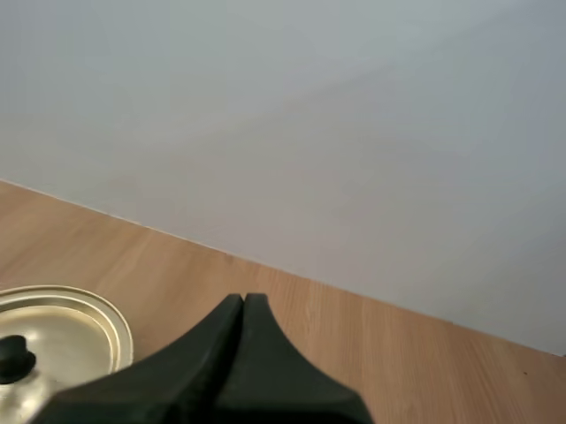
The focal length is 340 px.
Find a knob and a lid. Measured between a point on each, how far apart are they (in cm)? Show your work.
Knob: at (16, 359), depth ≈ 25.2 cm
Lid: at (65, 337), depth ≈ 29.8 cm
Gap in the image plane ≈ 0.6 cm
Depth gap = 29.8 - 25.2 = 4.6 cm
Distance = √(gap in the image plane² + depth gap²) = √(0.6² + 4.6²) = 4.6 cm
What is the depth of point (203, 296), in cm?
46.2
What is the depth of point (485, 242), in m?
0.446
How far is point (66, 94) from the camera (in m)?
0.444
